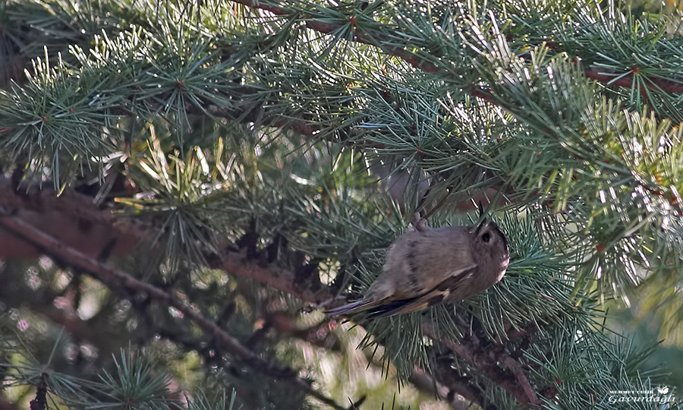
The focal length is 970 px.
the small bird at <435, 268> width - 38 millimeters
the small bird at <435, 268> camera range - 447 millimeters
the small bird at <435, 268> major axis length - 85 millimeters
